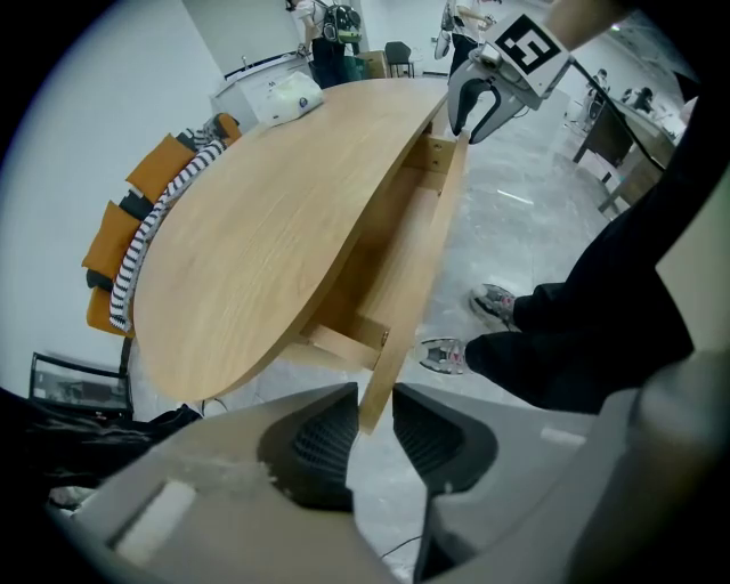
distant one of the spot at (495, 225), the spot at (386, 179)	The spot at (495, 225).
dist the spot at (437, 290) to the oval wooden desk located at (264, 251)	0.522 m.
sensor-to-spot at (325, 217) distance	0.121 m.
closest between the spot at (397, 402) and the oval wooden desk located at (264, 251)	The spot at (397, 402).
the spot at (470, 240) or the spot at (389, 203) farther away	The spot at (470, 240).
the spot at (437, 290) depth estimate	0.543 m.
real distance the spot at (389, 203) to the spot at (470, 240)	0.500 m.
